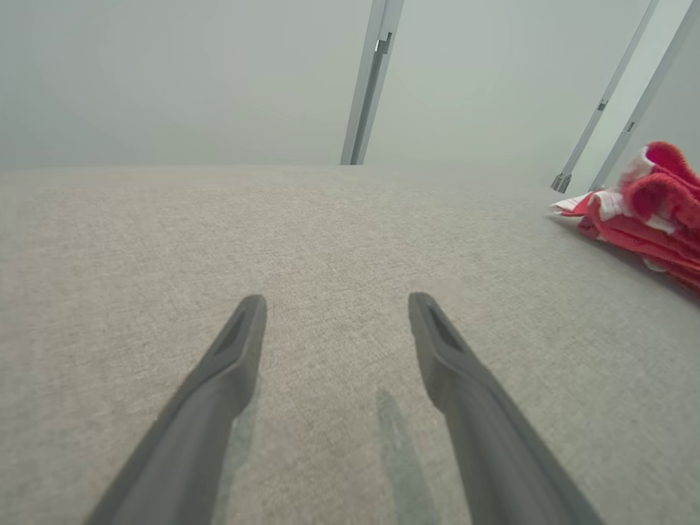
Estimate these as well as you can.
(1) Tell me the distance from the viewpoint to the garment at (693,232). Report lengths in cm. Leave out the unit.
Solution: 25.5
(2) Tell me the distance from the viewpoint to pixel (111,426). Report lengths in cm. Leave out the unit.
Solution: 9.5
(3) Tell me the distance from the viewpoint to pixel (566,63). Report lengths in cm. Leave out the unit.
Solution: 105.0
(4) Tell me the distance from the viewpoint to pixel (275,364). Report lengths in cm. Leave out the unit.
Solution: 12.6
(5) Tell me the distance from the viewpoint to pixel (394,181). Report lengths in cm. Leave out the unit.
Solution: 34.0
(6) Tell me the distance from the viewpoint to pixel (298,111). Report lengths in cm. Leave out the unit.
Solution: 66.2
